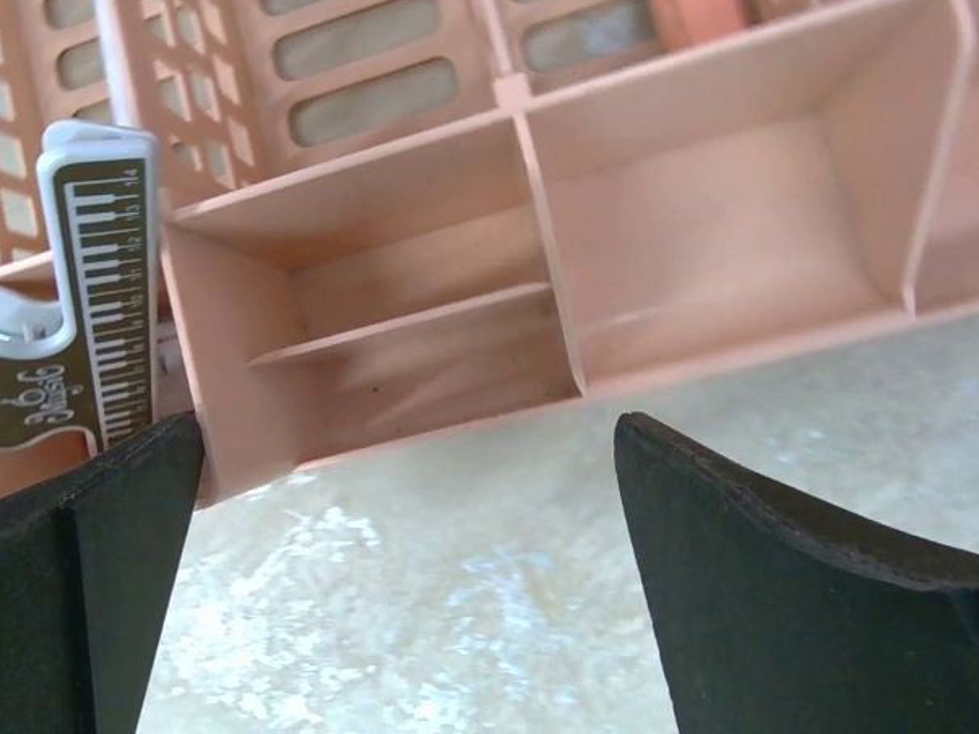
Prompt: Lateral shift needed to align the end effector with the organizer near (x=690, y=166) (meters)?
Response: 0.086 to the right

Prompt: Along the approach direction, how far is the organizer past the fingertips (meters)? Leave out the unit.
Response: 0.096

